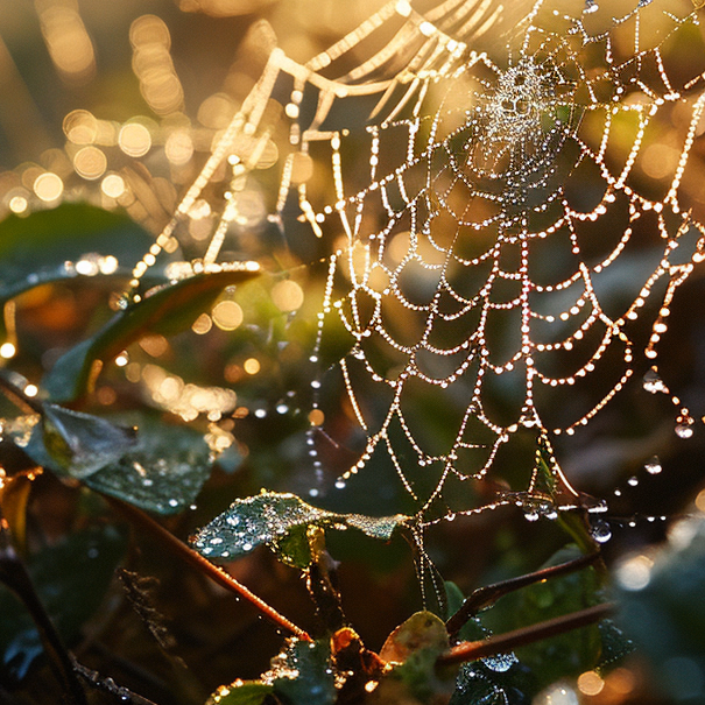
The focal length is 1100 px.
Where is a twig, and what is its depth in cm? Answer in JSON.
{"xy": [205, 566], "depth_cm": 23.8}
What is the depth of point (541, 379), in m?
0.339
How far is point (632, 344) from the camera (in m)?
0.341
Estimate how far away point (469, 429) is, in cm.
33.1
